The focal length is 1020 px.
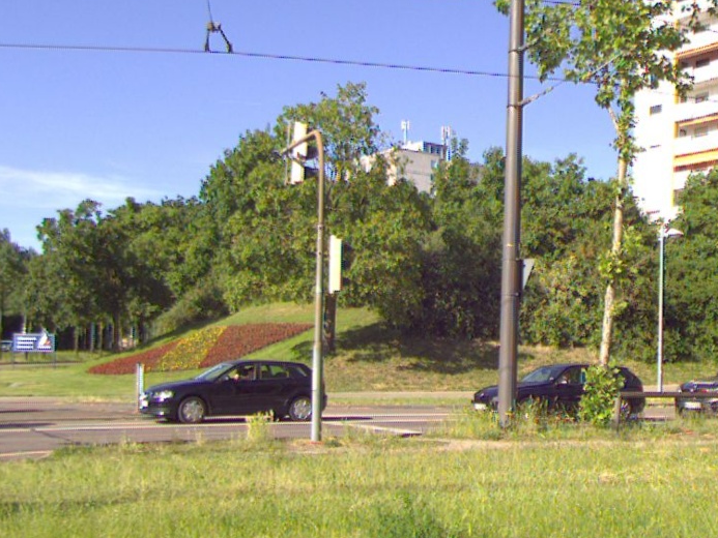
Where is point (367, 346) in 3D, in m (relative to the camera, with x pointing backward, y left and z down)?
(-44.98, -0.43, 3.29)

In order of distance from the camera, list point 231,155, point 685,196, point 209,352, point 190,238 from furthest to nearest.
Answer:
point 190,238
point 231,155
point 685,196
point 209,352

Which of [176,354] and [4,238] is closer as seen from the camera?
[176,354]

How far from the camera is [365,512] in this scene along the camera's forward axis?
297 inches

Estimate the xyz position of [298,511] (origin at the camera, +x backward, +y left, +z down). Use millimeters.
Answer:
(-7661, 446, 1754)

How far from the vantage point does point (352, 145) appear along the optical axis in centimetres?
4356

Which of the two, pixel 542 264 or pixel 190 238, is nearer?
pixel 542 264

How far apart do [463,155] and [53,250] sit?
23514 mm

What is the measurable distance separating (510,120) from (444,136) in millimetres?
44941

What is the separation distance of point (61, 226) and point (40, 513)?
165 feet

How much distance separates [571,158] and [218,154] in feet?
65.7

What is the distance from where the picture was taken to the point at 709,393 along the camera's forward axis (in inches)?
877

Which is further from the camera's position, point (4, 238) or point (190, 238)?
point (4, 238)

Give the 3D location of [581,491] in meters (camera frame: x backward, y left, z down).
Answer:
(-7.61, -1.71, 1.64)

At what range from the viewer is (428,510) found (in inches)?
265

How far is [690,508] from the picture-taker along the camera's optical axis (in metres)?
7.32

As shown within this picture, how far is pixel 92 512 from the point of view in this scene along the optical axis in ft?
25.2

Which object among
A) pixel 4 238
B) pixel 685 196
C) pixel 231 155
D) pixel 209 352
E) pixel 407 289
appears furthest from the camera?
pixel 4 238

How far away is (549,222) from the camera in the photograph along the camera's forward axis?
168 feet

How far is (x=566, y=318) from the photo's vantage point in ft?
157

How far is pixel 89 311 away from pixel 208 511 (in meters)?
57.7

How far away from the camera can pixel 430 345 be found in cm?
4502

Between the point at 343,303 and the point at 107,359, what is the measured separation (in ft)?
37.4
